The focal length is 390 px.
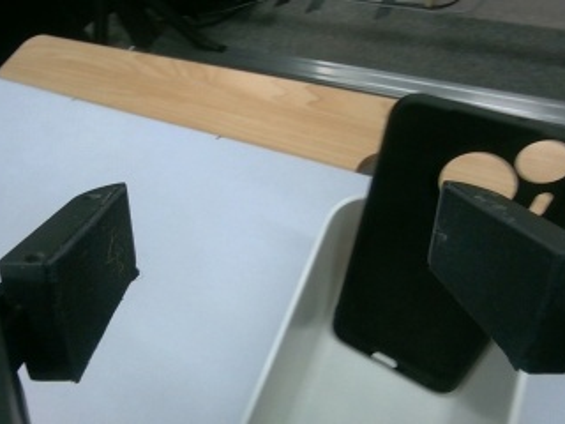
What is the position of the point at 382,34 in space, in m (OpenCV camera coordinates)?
(0.339, -0.608, 1.335)

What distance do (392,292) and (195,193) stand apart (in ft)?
0.651

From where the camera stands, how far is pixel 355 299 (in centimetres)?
22.2

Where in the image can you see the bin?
(297, 352)

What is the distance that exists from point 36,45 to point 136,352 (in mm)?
498

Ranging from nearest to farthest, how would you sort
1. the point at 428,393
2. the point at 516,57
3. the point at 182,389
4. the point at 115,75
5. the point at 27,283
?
the point at 27,283
the point at 428,393
the point at 182,389
the point at 115,75
the point at 516,57

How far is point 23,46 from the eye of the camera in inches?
21.14

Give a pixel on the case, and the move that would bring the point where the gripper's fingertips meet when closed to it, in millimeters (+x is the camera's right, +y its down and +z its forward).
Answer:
(401, 257), offset (57, 15, 78)

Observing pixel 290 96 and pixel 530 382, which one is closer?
pixel 530 382

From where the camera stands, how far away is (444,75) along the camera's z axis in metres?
1.207

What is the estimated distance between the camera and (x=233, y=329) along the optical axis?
275 mm

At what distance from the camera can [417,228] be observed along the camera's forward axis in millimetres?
178

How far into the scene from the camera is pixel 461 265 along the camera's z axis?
0.093m

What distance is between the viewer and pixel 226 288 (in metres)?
0.291

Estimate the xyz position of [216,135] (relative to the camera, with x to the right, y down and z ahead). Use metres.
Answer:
(-0.064, -0.073, 0.364)

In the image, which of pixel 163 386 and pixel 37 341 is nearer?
pixel 37 341

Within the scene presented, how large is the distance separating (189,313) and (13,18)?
1.261m

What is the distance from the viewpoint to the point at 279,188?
1.064 feet

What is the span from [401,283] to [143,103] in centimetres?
35.5
